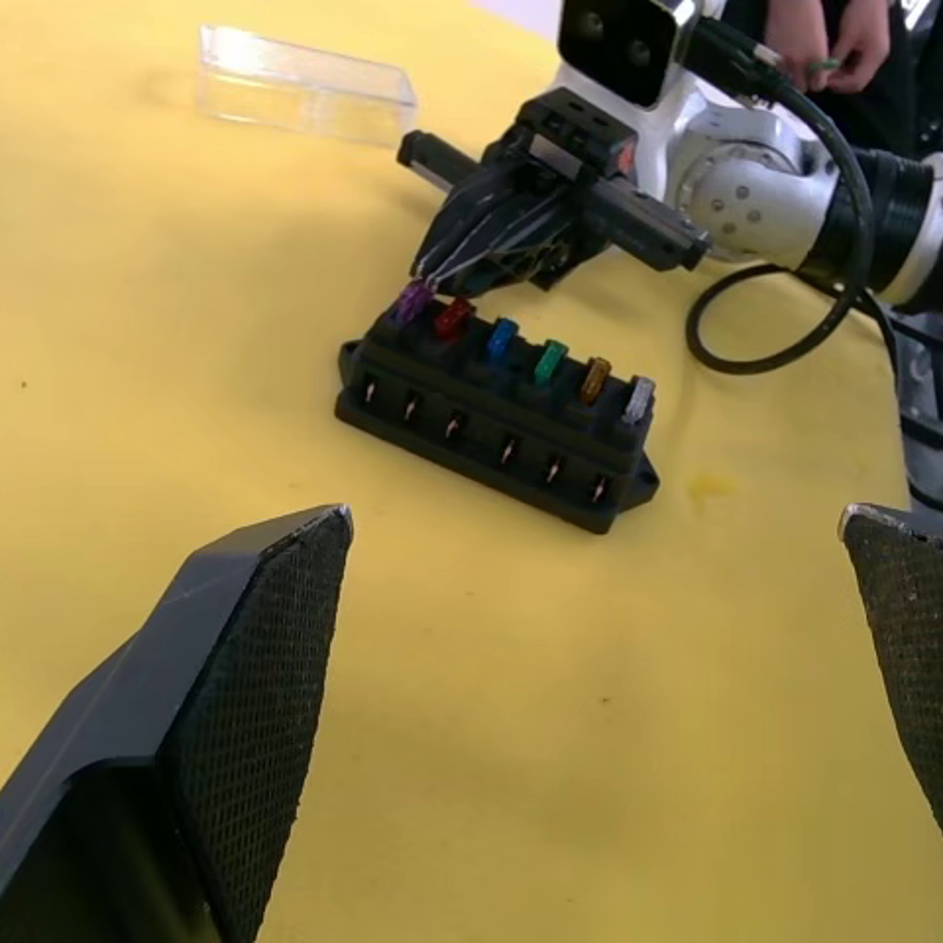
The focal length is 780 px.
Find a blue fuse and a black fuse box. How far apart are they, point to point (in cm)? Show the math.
Blue fuse: at (505, 329), depth ~ 24.4 cm
Black fuse box: at (466, 407), depth ~ 23.6 cm
Gap across the image ~ 2.8 cm
Depth gap = 24.4 - 23.6 = 0.8 cm
Straight-line distance = sqrt(gap across the image**2 + depth gap**2) = sqrt(2.8**2 + 0.8**2) = 2.9 cm
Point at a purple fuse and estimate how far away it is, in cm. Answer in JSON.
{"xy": [417, 293], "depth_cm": 24.4}
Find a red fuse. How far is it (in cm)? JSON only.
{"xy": [448, 323], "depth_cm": 24.1}
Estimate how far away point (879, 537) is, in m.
0.09
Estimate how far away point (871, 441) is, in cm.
33.4
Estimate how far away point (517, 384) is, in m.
0.24
